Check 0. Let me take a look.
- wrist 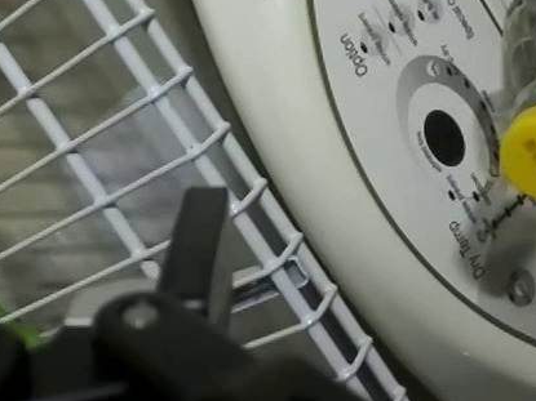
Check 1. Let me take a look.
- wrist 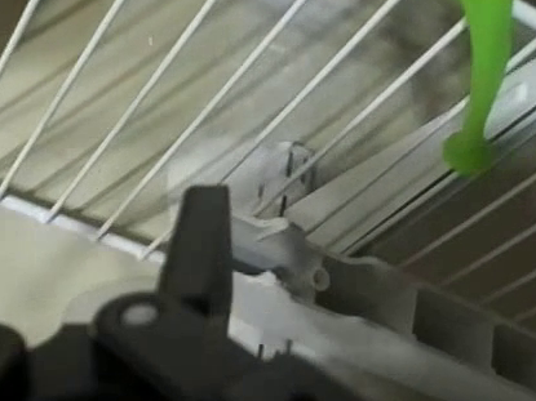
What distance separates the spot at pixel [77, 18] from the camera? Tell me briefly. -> Approximately 56.6 centimetres.
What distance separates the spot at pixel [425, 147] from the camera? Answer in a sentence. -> The camera is 37.9 centimetres from the spot at pixel [425, 147].
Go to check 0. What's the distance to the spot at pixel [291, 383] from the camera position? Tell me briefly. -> Approximately 9.7 centimetres.
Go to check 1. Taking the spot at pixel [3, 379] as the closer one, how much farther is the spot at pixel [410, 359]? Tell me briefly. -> Looks like 36.6 centimetres.
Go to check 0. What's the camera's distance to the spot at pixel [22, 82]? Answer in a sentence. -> I'd say 35.7 centimetres.
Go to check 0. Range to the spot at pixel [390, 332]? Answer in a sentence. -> The camera is 54.5 centimetres from the spot at pixel [390, 332].
